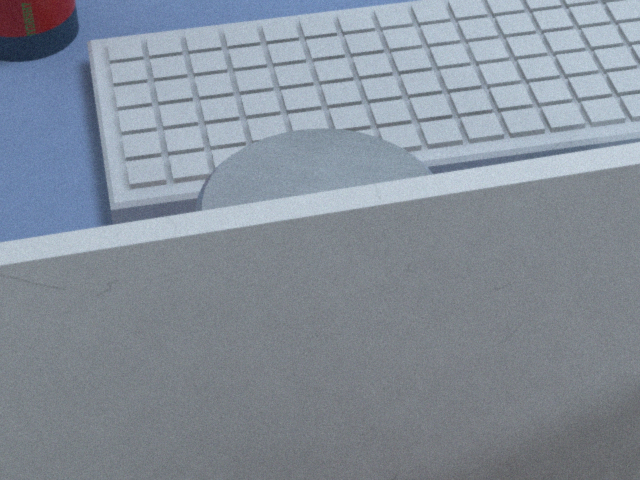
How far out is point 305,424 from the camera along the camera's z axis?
1.238ft

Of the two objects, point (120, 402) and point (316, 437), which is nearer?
point (120, 402)

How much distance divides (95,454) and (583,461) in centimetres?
13.3

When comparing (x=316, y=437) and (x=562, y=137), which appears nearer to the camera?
(x=316, y=437)

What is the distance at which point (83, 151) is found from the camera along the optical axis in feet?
2.32

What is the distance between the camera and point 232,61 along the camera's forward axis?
0.73 metres

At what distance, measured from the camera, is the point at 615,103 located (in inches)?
27.53

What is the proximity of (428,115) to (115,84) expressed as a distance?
0.486 feet

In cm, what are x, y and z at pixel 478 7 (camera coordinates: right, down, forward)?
(7.9, -11.6, 76.1)

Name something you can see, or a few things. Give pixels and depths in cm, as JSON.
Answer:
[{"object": "keyboard", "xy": [369, 82], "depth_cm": 71.5}]

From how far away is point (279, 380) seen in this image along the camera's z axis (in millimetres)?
365

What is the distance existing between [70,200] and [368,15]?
181 millimetres

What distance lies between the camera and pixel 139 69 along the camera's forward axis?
28.56 inches

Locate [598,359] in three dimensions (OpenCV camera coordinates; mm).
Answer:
(70, 30, 386)

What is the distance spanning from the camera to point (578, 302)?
0.37 meters

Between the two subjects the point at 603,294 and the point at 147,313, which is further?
the point at 603,294

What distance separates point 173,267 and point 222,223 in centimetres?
1.5

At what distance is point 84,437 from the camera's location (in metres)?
0.36
